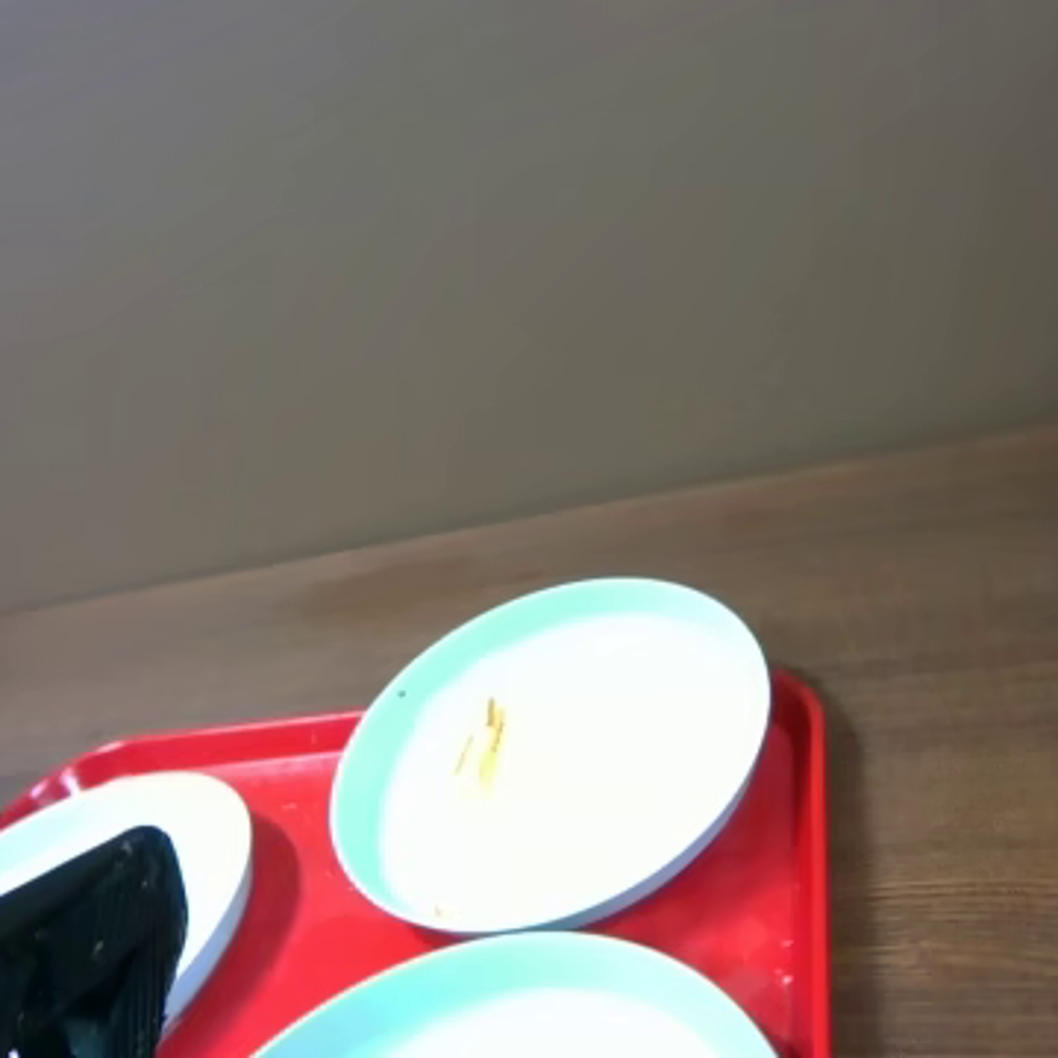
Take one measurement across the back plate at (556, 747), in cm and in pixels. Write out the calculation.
Physical size ≈ 17.9 cm
Edge pixels: (343, 865), (761, 656)
Size in pixels = √((761 − 343)² + (865 − 656)²) = 467 px
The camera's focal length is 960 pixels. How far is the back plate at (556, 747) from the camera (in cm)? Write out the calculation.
Depth = focal length × physical size / size in pixels = 960 × 17.9 / 467 = 36.8 cm
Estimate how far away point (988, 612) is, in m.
0.425
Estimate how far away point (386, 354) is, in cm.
62.6
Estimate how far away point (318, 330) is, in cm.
62.4
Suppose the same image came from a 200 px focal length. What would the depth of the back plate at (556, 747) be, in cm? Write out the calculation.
Depth = focal length × physical size / size in pixels = 200 × 17.9 / 467 = 7.7 cm
